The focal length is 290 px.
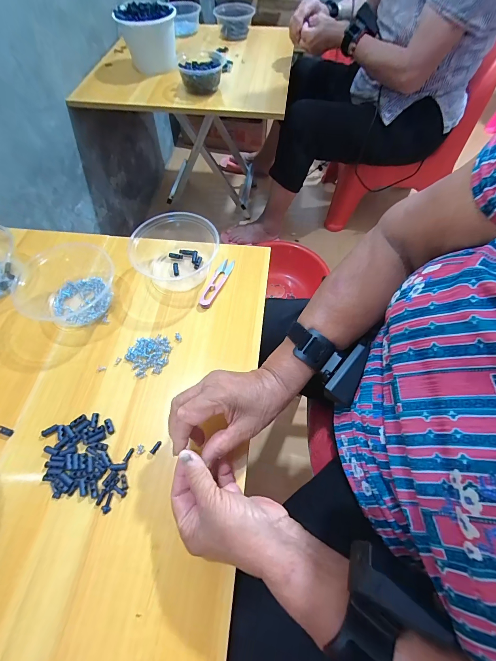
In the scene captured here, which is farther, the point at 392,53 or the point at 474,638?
the point at 392,53

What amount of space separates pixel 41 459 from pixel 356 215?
1.212 metres

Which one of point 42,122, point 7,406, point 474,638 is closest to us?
point 474,638

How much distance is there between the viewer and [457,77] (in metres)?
0.759

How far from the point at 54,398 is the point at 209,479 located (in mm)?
253

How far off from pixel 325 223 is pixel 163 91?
737 mm

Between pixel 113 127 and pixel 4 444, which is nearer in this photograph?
pixel 4 444

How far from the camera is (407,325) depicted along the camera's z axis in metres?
0.228

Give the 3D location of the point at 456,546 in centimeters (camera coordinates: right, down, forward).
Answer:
(13.1, 13.6, 18.2)

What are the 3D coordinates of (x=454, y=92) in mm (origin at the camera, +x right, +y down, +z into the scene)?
(571, -659, 800)

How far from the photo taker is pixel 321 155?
3.048 ft

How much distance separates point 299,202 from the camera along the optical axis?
127.7 centimetres

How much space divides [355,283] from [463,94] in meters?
0.945

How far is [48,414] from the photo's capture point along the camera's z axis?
37.4cm

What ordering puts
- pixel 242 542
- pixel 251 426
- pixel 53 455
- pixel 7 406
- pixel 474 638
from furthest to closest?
pixel 7 406 > pixel 53 455 > pixel 251 426 > pixel 242 542 > pixel 474 638

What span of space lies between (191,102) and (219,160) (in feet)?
2.261

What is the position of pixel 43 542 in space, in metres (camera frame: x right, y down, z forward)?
(-0.222, 0.231, 0.315)

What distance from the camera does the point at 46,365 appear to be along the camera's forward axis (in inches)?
16.21

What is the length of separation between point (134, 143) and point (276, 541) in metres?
1.312

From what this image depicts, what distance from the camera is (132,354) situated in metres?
0.409

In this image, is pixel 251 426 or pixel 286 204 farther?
pixel 286 204

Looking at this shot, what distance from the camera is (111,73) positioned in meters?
0.855

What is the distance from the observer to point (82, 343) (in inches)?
16.70
